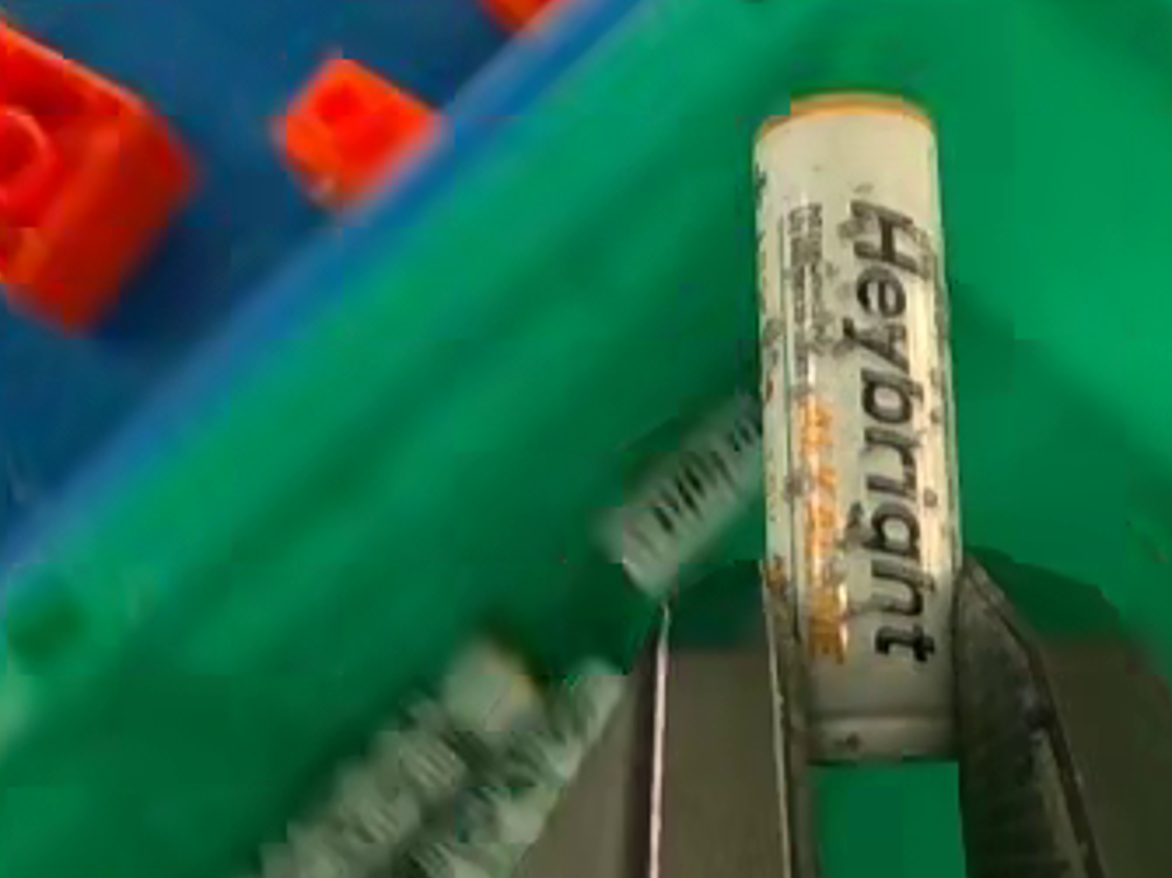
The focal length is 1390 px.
Q1. Give me the range from the camera to the battery at pixel (858, 421). [inches]
A1. 4.0 inches

Q2. Find the true width of the battery at pixel (858, 421). [inches]
A2. 0.5 inches

Q3. Length of the battery at pixel (858, 421)? [inches]
A3. 2.0 inches

